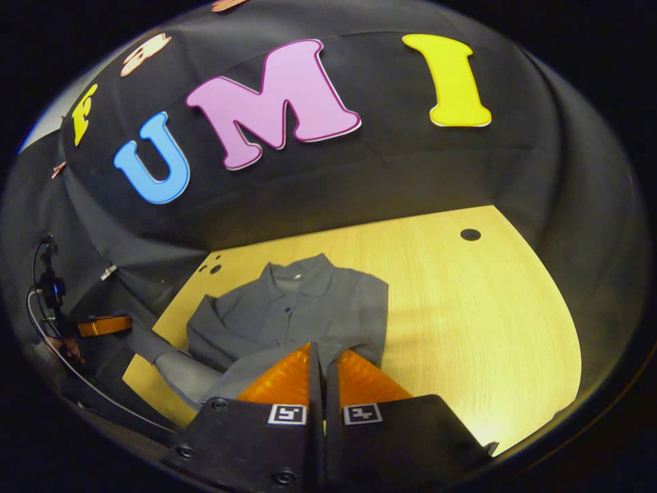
camera-nearest of the shirt located at 302,311 and the table located at 480,321	the table
depth at the spot at pixel 271,256	0.723 metres
closer: the spot at pixel 427,318 or the spot at pixel 268,122	the spot at pixel 427,318
estimated 3D distance, the shirt located at 302,311 to the spot at pixel 271,256	0.306 metres
viewer distance to the spot at pixel 400,390	0.078 metres
